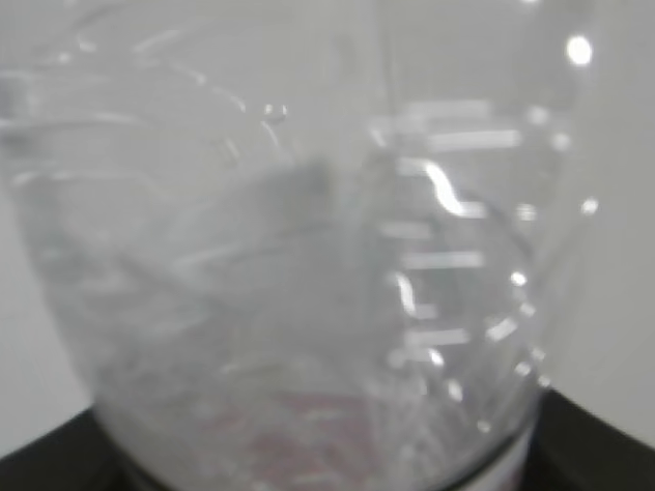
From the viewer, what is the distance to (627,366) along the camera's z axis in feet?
0.848

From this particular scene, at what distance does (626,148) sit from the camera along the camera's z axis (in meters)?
0.286

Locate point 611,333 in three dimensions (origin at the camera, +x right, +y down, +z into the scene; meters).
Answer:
(0.147, 0.045, 0.265)

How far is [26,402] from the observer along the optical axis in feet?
0.782

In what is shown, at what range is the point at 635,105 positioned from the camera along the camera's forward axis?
0.947 feet

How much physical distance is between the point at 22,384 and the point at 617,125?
33.7cm

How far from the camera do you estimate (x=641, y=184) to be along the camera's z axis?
0.911 ft

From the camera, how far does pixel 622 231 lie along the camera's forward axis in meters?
0.276

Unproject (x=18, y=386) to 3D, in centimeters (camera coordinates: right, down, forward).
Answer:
(-14.1, 6.4, 23.7)

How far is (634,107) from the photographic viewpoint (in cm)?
28.9

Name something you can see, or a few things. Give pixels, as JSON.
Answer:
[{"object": "clear bottle", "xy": [307, 286]}]

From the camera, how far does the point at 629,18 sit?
0.984ft
